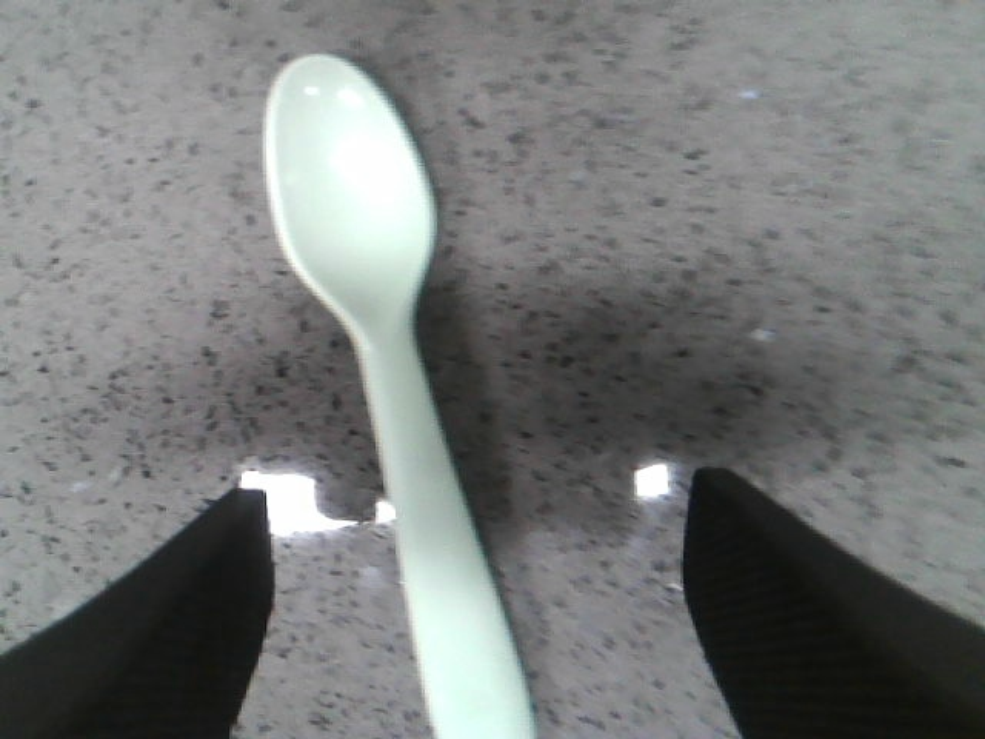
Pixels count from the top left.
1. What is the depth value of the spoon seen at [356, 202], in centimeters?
16.5
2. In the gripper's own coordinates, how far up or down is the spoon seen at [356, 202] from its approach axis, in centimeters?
up: 3.8
